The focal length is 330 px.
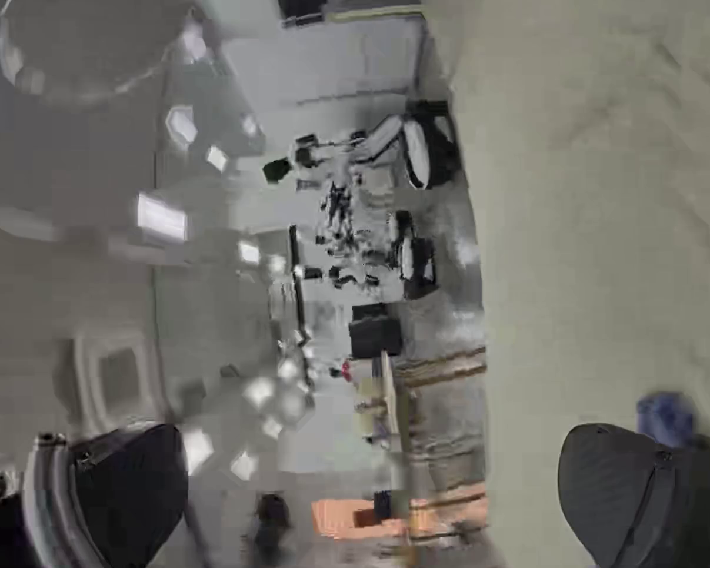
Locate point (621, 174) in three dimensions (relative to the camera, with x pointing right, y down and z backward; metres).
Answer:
(0.345, -0.138, -0.325)

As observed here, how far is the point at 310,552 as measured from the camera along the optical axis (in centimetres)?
607.2

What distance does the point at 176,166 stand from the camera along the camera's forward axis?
22.466 ft

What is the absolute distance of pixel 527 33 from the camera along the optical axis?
1.407 ft

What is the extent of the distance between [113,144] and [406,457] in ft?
21.23

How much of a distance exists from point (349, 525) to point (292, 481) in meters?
1.76

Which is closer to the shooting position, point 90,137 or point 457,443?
point 457,443

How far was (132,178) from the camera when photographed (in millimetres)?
5303

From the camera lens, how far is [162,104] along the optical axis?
6.11 metres

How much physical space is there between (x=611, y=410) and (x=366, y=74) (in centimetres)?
325.1

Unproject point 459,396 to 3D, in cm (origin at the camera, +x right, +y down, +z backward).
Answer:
(107.1, 117.7, -323.5)

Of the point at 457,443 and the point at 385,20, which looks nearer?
the point at 385,20

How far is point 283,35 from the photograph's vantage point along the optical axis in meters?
2.17

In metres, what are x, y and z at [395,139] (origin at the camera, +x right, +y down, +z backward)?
(0.315, -1.163, -2.503)

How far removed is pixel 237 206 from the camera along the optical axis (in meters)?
5.92

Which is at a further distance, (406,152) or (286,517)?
(286,517)

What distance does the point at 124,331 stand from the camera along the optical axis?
2840 mm

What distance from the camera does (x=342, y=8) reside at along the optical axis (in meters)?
0.94

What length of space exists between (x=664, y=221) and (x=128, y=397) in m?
3.77

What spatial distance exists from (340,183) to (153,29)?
5.156 ft

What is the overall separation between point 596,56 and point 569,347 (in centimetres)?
48.1

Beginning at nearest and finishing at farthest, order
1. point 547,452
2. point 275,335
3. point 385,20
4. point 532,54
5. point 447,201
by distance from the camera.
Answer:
point 532,54, point 547,452, point 385,20, point 447,201, point 275,335

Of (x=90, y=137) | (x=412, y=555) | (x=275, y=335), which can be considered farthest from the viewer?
(x=275, y=335)
